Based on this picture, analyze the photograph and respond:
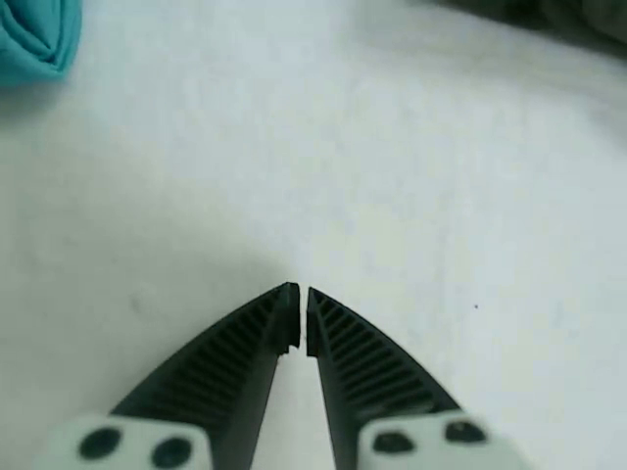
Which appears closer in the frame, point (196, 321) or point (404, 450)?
point (404, 450)

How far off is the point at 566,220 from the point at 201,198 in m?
0.12

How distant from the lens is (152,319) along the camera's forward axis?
0.13 metres

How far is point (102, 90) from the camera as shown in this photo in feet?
0.44

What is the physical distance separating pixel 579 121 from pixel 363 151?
0.259 ft

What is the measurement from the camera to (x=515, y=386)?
146 mm

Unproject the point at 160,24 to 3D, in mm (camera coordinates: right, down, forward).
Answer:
(-51, -65, 137)

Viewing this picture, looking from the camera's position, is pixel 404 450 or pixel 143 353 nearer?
pixel 404 450

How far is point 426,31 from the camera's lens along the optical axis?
0.15 metres

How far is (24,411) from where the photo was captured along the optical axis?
12.4 cm

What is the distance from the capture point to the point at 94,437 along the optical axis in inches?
2.84

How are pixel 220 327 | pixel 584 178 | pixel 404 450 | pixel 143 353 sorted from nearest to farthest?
pixel 404 450, pixel 220 327, pixel 143 353, pixel 584 178

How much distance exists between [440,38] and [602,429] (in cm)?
14.4

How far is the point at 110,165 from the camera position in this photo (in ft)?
0.43

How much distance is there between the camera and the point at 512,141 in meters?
0.15

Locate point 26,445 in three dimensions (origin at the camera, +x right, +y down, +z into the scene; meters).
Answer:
(-0.084, 0.059, 0.124)

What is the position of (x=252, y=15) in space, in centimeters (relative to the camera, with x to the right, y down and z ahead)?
(-2.3, -7.0, 14.2)

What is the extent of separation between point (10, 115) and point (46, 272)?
0.05 m

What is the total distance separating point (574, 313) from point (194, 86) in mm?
146

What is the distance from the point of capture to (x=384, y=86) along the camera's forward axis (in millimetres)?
147

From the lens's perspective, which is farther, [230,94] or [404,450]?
[230,94]

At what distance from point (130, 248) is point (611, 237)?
0.16 m

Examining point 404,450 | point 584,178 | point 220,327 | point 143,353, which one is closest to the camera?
point 404,450
